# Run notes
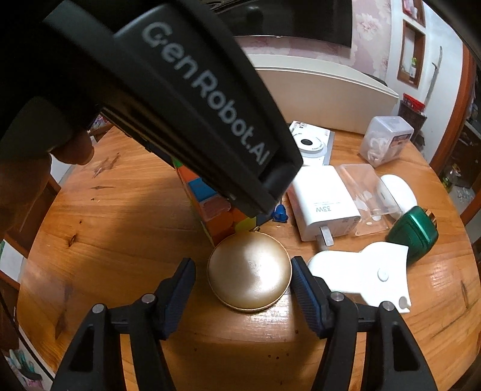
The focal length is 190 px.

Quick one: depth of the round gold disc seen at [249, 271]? 105 mm
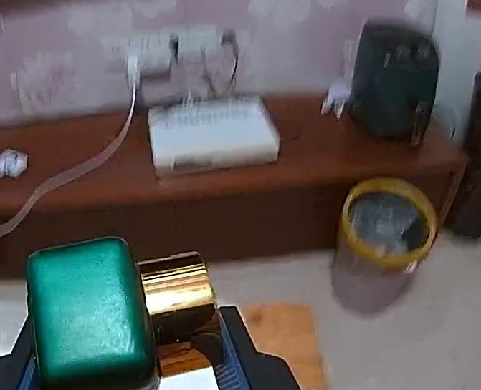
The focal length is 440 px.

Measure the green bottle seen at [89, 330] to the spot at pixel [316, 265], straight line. 1274 mm
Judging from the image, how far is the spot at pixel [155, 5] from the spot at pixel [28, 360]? 1170 mm
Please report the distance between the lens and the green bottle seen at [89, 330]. 85 mm
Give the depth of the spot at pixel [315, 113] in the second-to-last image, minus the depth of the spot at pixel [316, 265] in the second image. -1107 mm
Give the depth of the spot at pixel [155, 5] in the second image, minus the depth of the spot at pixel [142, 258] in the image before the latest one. 977 mm
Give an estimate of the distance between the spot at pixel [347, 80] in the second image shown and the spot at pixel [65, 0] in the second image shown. 885 mm
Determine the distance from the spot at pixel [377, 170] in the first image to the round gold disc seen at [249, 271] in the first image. 189 mm
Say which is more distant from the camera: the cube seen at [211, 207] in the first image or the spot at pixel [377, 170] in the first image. the spot at pixel [377, 170] in the first image
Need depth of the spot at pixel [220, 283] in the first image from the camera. 102 mm
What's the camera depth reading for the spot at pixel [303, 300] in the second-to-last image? 86 mm
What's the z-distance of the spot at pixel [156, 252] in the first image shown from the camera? 130 mm
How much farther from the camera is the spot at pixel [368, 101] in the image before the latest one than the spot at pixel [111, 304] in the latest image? 84 mm
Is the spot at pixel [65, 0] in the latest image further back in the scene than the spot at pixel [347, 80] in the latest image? no
